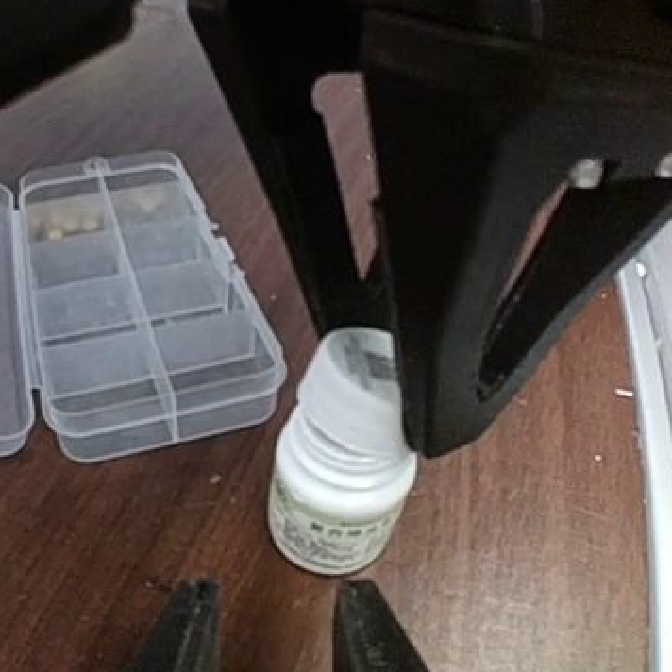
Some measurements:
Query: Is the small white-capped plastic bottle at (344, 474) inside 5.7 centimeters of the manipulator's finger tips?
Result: Yes
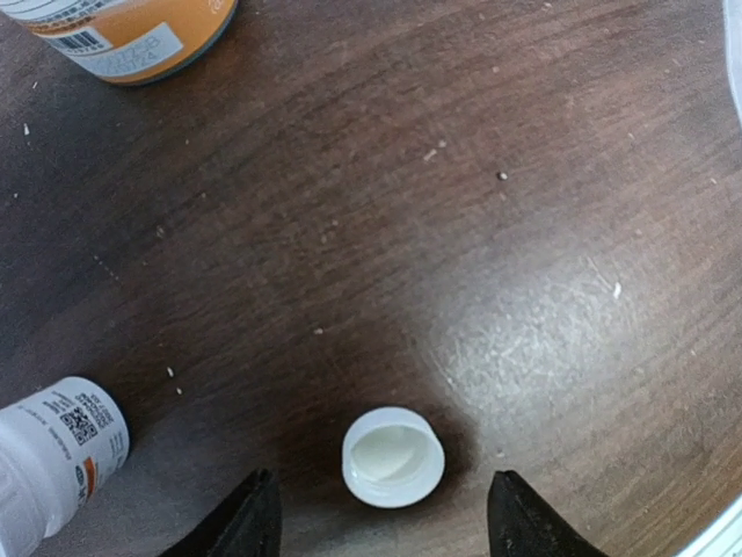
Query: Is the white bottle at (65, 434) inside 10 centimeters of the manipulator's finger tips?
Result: Yes
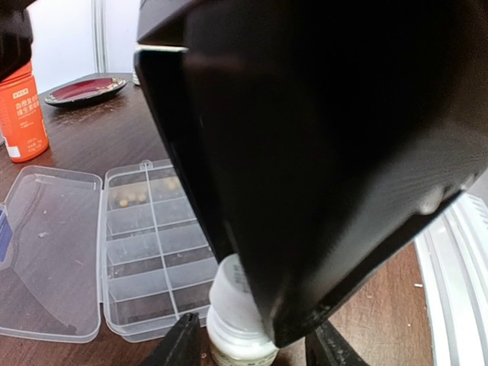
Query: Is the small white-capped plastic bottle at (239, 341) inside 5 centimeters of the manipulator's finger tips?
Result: Yes
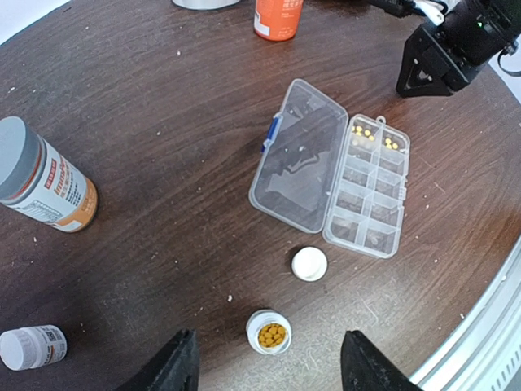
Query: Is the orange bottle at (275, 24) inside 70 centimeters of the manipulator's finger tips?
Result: Yes
